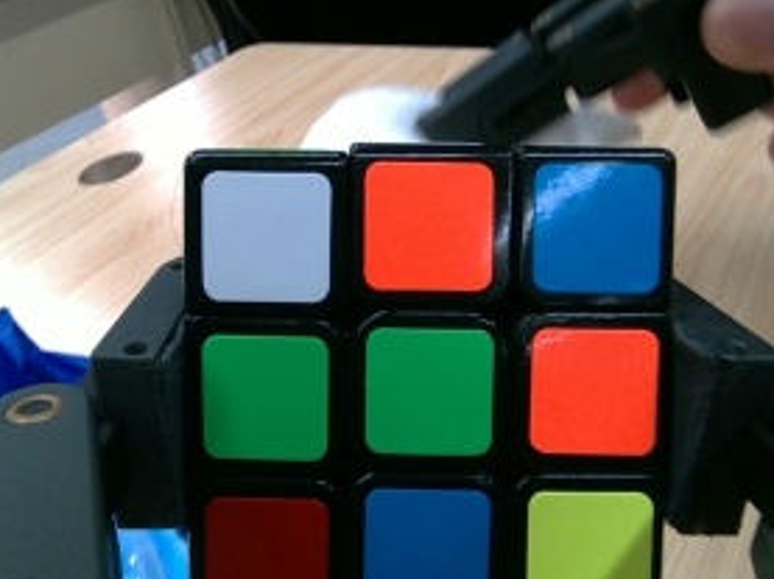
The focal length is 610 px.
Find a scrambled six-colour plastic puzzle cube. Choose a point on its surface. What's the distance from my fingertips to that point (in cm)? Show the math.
Where the fingertips would meet: pixel (395, 316), depth ~ 11.2 cm
Scrambled six-colour plastic puzzle cube: pixel (428, 281), depth ~ 7.6 cm
Forward = object depth - fingertip depth = 7.6 - 11.2 = -3.6 cm
Right of the fingertips ~ 0.1 cm
Down from the fingertips ~ -0.7 cm
Distance = sqrt(forward**2 + right**2 + down**2) = sqrt((-3.6)**2 + 0.1**2 + (-0.7)**2) = 3.7 cm
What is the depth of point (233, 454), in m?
0.08
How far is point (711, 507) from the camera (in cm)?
7.5
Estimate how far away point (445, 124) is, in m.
0.20
